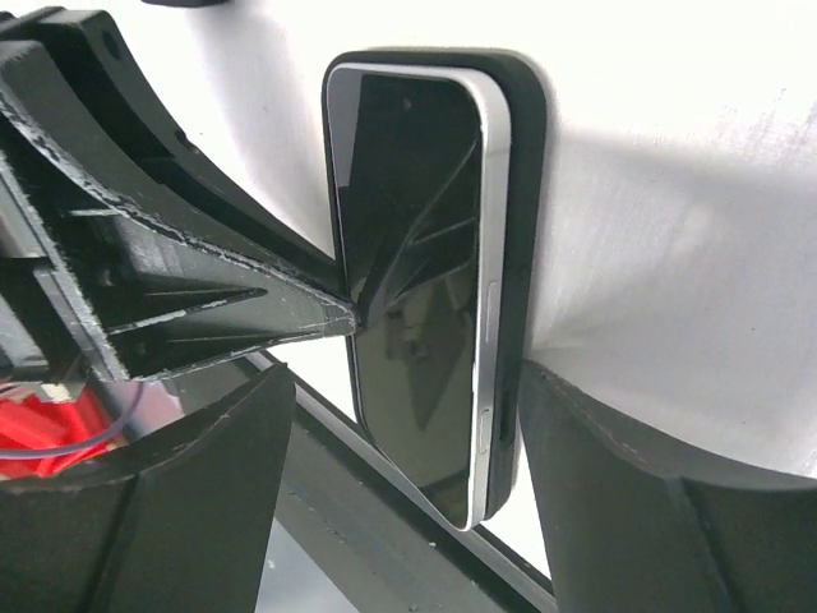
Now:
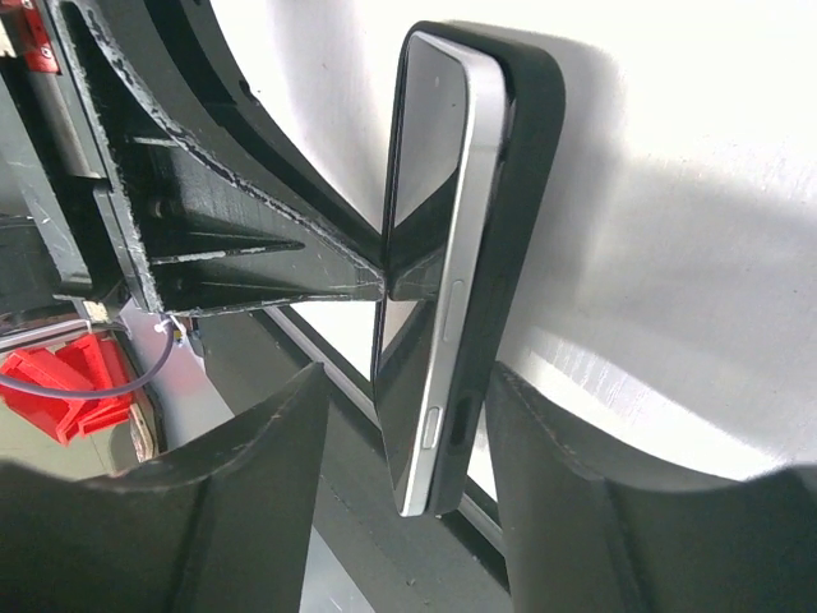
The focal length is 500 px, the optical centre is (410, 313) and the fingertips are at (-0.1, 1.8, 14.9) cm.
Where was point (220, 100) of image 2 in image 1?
[155, 154]
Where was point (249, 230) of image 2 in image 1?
[207, 284]
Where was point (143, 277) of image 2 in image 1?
[102, 349]
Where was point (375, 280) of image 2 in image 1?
[344, 314]
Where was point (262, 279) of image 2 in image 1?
[228, 329]
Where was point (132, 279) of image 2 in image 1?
[90, 352]
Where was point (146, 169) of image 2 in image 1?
[87, 239]
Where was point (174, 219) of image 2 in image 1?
[126, 284]
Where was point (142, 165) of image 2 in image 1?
[83, 236]
